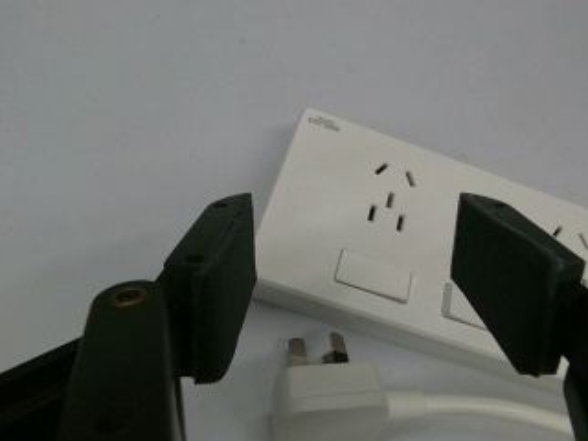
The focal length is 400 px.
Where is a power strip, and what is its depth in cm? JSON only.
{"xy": [353, 236], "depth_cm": 16.1}
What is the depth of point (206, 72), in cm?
21.0
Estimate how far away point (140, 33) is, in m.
0.212
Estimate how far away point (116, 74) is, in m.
0.198
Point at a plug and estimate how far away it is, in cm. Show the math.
Location: (329, 405)
Edges: (276, 386), (381, 386)
Span in the image = 381 - 276 = 105 px
Real span ~ 3.4 cm
Distance = focal length * real span / span in the image = 400 * 3.4 / 105 = 13.0 cm
